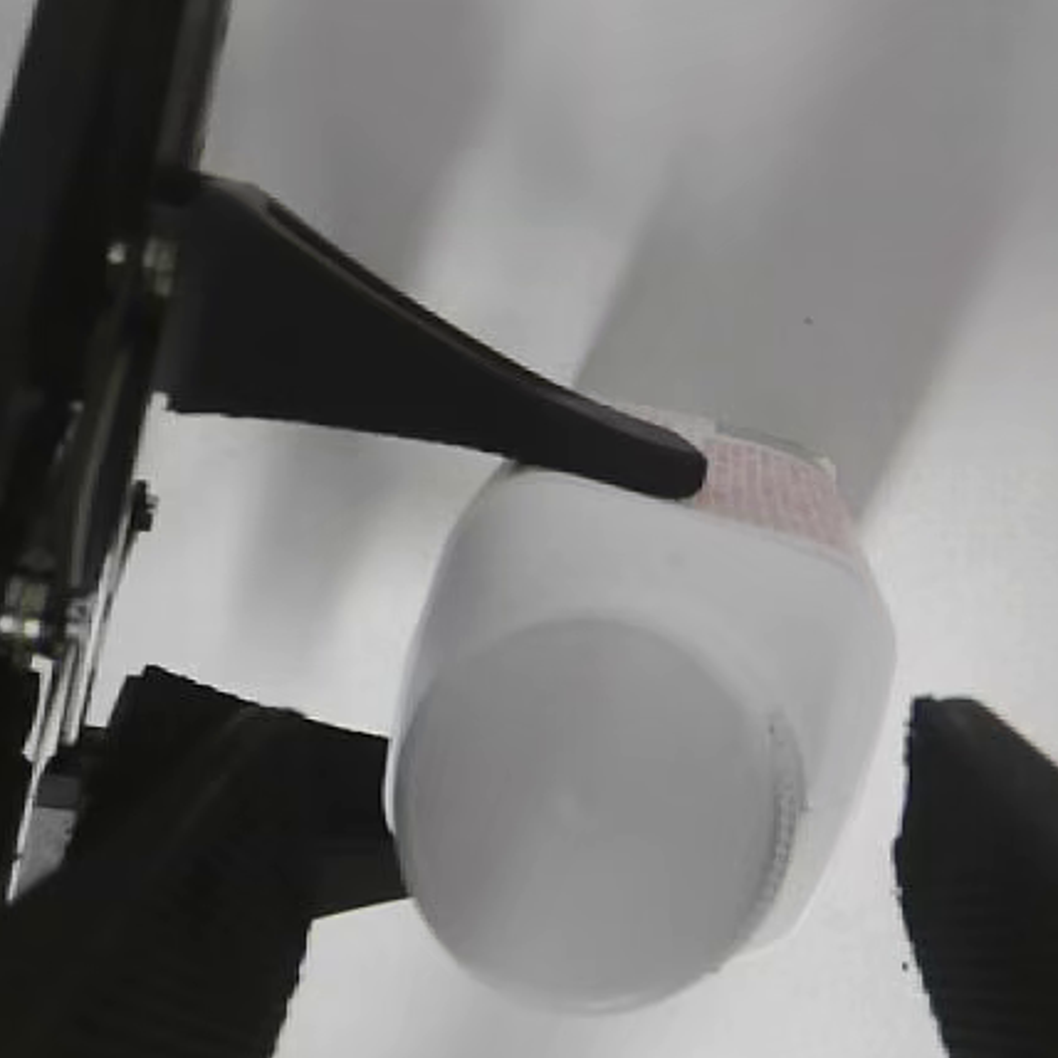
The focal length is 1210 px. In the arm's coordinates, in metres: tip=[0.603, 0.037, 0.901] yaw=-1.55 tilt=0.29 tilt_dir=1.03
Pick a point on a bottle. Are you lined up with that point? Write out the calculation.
Bottle: at (646, 688)
Spot straight below the gripper: (612, 786)
Gap right in the image ≈ 0.003 m
Gap up in the image ≈ 0.009 m
Image right, in the arm's axes = (cos(yaw), sin(yaw)) = (cos(-1.55), sin(-1.55)) = (0.021, -1.000)
Image up, in the arm's axes = (-sin(yaw), cos(yaw)) = (1.000, 0.021)
Move = gap right × image right + gap up × image up = 0.003 × (0.021, -1.000) + 0.009 × (1.000, 0.021) = (0.009, -0.003) m
Goal = tip + move = (0.603, 0.037) + (0.009, -0.003) = (0.612, 0.034) m
Distance to move = √(0.009² + (-0.003)²) = 0.009 m
Lined up (within 0.02 m)? 0.009 < 0.02, so yes
